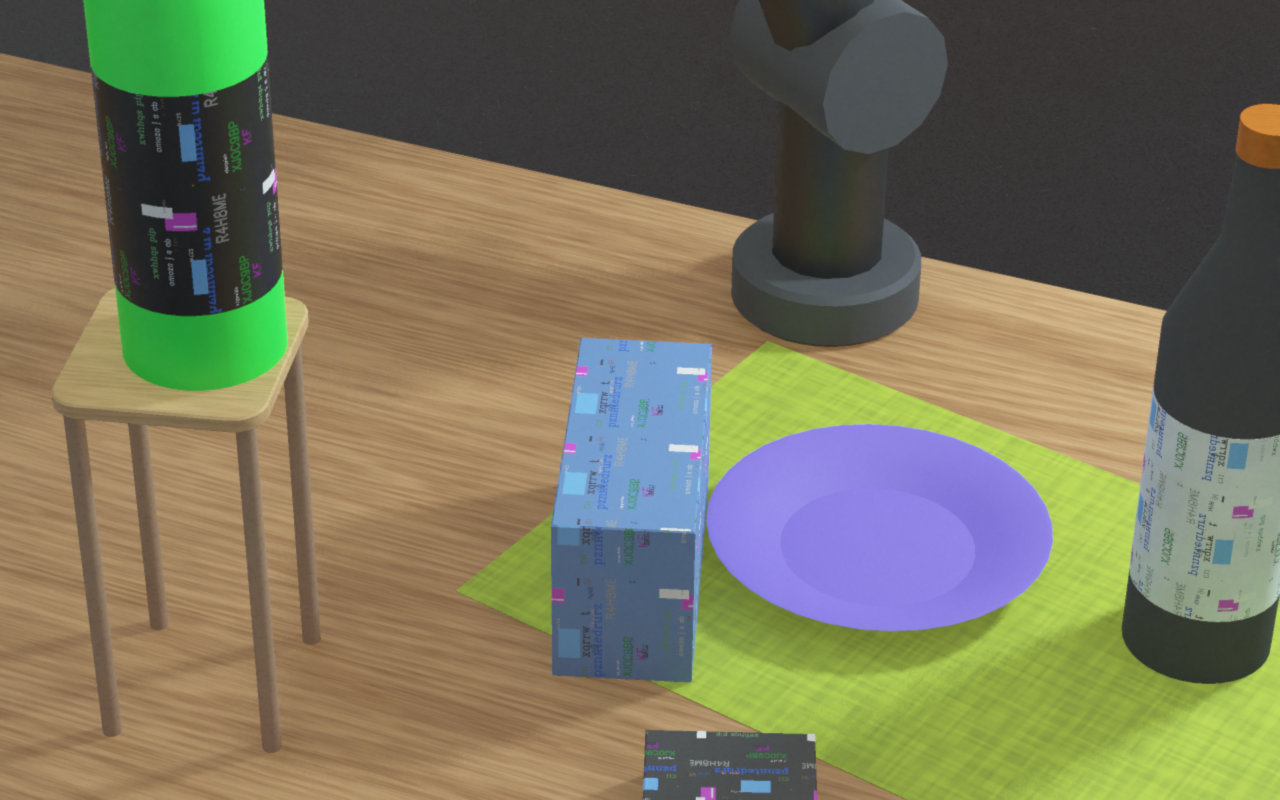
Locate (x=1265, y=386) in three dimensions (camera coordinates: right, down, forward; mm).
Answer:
(293, -6, 1348)

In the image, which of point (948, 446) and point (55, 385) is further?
point (948, 446)

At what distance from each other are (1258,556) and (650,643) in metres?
0.301

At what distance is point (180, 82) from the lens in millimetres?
1214

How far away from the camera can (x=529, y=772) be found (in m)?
1.391

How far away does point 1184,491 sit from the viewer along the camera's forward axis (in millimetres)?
1392

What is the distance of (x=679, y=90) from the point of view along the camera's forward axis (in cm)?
361.0

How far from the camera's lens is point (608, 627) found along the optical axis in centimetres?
142.9

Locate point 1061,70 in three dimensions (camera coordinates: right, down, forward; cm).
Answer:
(53.6, -41.9, 366.4)

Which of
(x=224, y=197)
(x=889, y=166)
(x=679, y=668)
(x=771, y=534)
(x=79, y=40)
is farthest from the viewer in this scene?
(x=79, y=40)

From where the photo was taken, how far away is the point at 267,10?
12.412ft

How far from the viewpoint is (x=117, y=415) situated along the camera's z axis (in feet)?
4.235

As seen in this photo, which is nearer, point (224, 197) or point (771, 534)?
point (224, 197)

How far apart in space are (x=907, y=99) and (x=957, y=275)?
17.1 cm

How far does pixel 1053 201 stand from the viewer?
3.390 metres

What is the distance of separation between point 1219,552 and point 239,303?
19.28 inches

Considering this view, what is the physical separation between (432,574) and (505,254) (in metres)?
0.325
